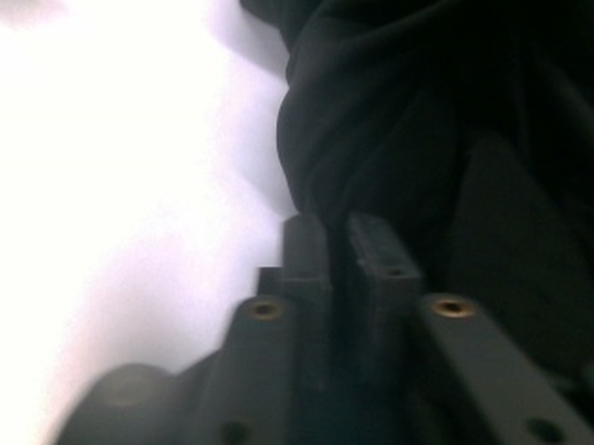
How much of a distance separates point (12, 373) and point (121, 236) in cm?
4.4

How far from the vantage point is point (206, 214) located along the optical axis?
0.412ft

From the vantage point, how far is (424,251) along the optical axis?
0.096 metres

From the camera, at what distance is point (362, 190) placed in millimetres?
101

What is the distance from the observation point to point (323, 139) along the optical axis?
4.24 inches

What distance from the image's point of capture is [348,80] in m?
0.107

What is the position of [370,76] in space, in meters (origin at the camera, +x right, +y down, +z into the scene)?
(0.019, -0.038, 0.106)

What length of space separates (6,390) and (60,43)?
0.125m

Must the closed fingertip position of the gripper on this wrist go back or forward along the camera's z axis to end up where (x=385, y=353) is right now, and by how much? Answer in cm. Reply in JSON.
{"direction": "back", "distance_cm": 3.7}

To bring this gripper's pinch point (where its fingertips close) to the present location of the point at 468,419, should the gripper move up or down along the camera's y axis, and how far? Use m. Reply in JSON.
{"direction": "down", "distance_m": 0.019}

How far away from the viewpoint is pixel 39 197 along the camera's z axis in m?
0.125

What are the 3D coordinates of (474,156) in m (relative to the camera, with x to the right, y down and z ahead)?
(0.047, -0.018, 0.107)

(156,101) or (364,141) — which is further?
(156,101)

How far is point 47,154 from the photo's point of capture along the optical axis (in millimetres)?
132

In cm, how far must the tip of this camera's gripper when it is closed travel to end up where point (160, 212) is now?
5.3

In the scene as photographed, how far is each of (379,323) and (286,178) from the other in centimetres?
5.8

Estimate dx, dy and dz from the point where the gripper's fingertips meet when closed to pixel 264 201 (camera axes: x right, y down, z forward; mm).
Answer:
(-19, -13, 14)

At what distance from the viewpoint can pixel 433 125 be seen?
0.106 meters

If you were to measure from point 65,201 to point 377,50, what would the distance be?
0.102 metres

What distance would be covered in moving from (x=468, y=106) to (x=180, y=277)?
0.094m

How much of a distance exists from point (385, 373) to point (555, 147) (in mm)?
83

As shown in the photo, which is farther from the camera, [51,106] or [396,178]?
[51,106]

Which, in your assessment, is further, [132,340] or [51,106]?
[51,106]

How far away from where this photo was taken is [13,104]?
14.0 centimetres

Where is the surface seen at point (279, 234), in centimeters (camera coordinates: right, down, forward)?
(-0.5, 0.4, 11.9)
